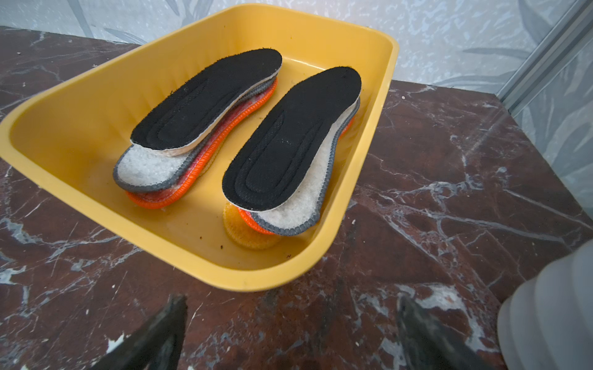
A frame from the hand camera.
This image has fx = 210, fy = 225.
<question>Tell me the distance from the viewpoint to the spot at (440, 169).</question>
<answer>Its depth is about 24.5 centimeters.</answer>
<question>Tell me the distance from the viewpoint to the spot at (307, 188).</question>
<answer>Its depth is about 17.8 centimeters.</answer>
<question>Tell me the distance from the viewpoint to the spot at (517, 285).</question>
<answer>Its depth is about 17.3 centimeters.</answer>
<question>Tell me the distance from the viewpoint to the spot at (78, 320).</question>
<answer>Its depth is about 14.2 centimeters.</answer>
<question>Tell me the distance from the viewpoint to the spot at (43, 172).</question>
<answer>Its depth is about 12.2 centimeters.</answer>
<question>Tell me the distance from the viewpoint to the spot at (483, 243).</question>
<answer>Its depth is about 19.3 centimeters.</answer>
